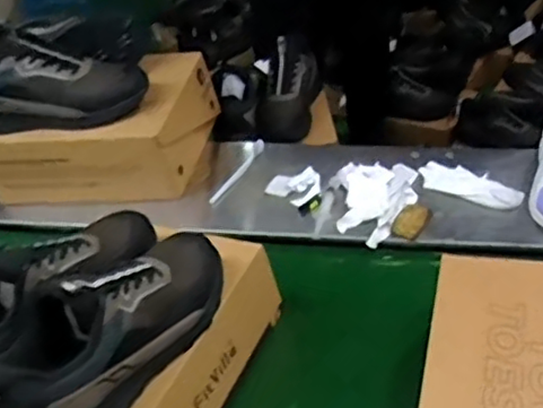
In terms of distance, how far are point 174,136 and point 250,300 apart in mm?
363

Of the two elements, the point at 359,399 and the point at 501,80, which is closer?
the point at 359,399

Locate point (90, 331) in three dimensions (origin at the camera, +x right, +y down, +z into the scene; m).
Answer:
(-0.170, 0.124, 0.691)

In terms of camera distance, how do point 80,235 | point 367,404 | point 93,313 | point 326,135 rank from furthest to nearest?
point 326,135 > point 80,235 > point 367,404 > point 93,313

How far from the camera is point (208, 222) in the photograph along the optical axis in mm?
1179

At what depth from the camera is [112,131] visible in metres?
1.132

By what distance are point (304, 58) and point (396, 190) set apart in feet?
1.572

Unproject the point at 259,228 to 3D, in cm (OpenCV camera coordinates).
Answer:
(-1.7, 4.0, 111.1)

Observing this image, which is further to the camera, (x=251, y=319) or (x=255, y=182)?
(x=255, y=182)

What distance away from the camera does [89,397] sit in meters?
0.688

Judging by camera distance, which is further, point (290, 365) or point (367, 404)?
point (290, 365)

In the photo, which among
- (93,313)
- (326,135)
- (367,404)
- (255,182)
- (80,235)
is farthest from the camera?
(326,135)

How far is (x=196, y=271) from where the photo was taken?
0.793m

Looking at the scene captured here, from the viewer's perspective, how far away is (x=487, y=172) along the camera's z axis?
104.9 cm

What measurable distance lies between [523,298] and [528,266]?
0.048 m

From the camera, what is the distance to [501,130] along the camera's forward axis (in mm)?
1985

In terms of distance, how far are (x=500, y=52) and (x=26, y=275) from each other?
1.931 m

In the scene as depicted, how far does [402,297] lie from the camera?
868mm

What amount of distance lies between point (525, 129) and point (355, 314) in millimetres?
1276

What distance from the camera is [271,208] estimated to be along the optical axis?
111.8 centimetres

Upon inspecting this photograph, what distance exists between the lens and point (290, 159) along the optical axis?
3.862ft

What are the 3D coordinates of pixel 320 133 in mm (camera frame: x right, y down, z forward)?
(103, -145, 1421)

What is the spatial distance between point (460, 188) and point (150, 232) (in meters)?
0.465
